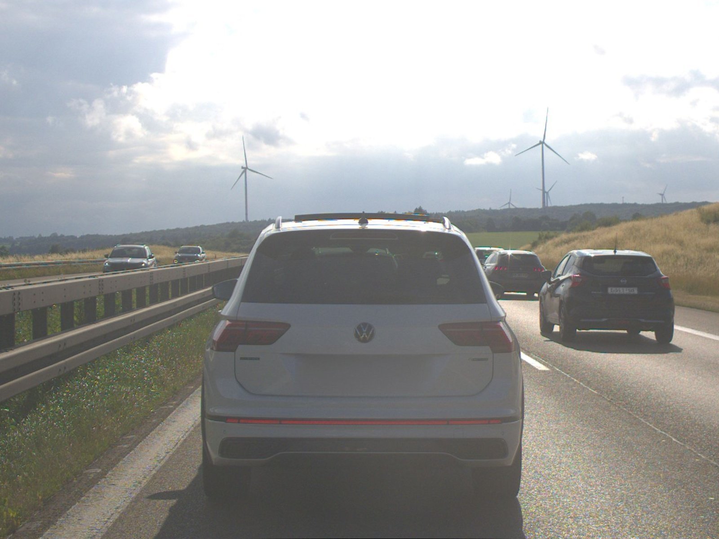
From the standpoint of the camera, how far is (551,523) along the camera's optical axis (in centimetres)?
831

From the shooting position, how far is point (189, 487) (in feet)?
31.2

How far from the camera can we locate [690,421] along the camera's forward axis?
13.2 metres

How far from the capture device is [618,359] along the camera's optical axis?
2058cm

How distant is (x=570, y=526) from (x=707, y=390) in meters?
8.32

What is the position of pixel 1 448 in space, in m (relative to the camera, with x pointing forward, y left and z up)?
(9.61, 2.23, -1.10)

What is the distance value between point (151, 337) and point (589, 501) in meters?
8.85

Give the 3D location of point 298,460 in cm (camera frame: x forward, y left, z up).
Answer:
(786, 31, -97)

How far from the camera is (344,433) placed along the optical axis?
784 cm

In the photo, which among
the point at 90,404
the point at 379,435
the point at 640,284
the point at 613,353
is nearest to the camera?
the point at 379,435

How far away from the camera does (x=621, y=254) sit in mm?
23415

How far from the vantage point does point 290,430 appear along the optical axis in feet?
26.0

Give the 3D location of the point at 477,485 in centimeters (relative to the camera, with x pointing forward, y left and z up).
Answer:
(793, -61, -110)

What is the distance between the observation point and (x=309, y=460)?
7.87m

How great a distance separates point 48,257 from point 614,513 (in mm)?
73084

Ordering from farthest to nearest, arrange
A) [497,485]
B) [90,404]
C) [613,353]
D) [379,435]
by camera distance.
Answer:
[613,353] → [90,404] → [497,485] → [379,435]

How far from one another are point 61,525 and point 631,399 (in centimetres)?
810

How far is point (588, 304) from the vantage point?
23.4 m

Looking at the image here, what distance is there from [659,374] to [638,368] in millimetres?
655

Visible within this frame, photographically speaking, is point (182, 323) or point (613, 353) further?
point (613, 353)

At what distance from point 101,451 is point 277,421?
3.35 metres

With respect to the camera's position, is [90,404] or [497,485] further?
[90,404]
